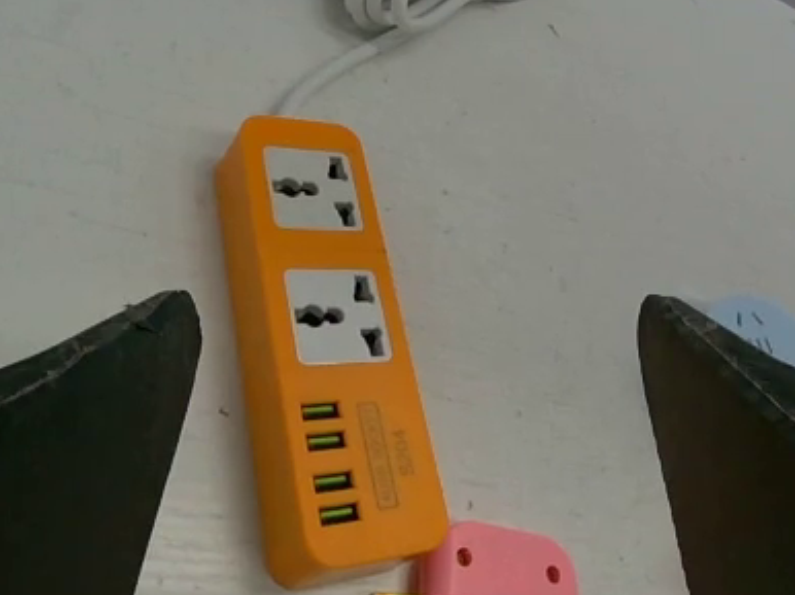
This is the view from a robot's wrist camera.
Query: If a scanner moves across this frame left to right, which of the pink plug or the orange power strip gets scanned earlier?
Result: the orange power strip
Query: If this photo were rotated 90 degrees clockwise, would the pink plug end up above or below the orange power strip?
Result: below
